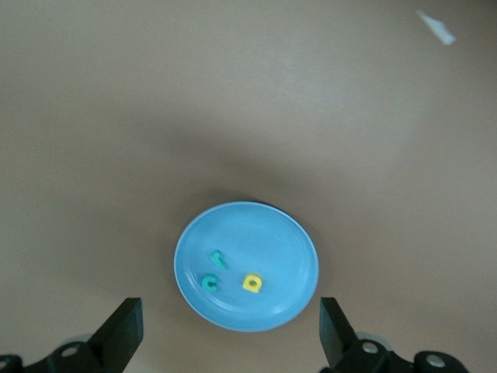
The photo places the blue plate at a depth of 423 millimeters.
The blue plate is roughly 197 millimeters across.
